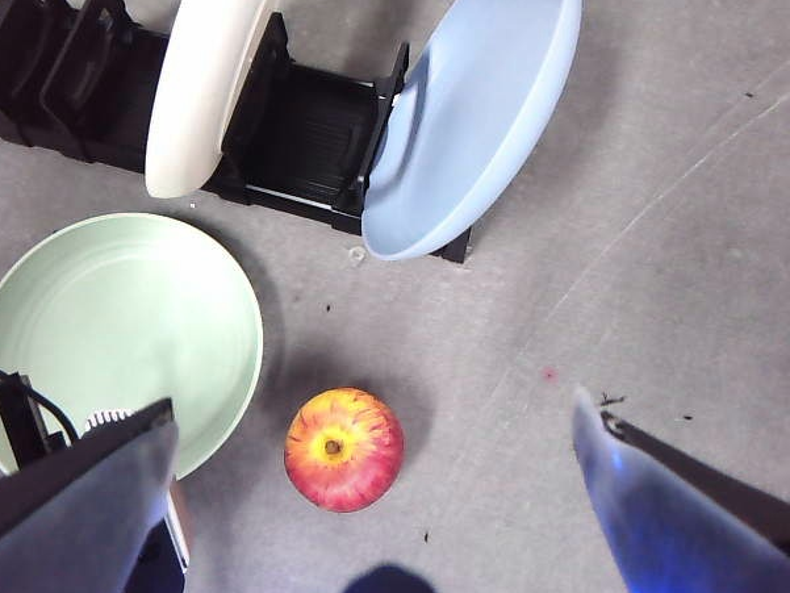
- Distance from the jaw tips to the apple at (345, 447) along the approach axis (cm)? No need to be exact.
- 17 cm.
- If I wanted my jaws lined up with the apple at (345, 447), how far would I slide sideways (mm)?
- Left 19 mm.
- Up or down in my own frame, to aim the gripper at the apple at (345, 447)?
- Down.
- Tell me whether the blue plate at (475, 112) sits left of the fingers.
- No.
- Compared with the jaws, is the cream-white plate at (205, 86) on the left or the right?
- Left.
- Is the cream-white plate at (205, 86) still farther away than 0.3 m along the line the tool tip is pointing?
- No.
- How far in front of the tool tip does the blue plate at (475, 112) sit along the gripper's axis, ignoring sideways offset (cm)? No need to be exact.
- 27 cm.
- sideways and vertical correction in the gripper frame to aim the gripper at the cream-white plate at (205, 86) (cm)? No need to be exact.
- Left 8 cm, up 7 cm.
